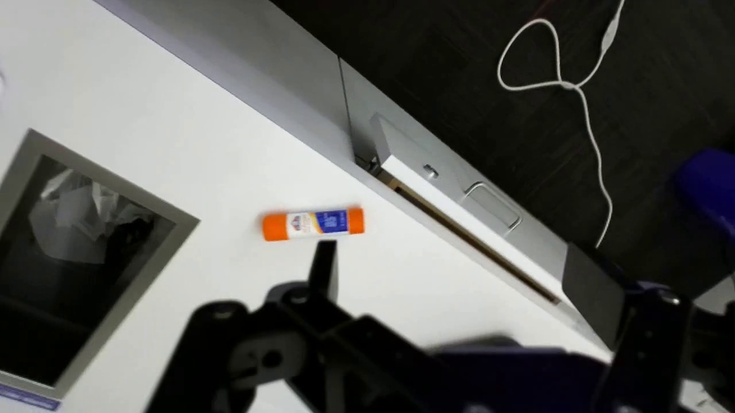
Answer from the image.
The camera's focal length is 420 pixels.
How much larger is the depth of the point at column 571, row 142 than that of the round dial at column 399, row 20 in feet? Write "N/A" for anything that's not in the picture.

N/A

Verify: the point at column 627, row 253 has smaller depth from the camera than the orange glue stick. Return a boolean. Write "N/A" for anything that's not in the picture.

false

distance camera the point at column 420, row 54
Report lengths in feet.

approximately 4 ft

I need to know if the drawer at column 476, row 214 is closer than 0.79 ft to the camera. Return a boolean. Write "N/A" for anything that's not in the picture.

false

